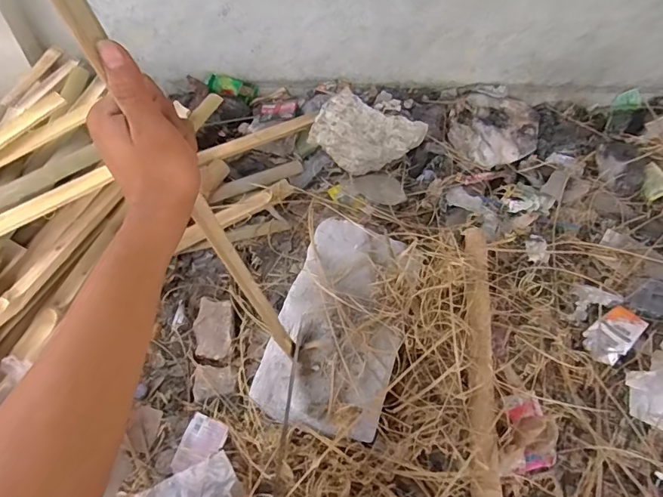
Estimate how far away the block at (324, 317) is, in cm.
77.5
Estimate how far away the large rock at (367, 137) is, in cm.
104.9
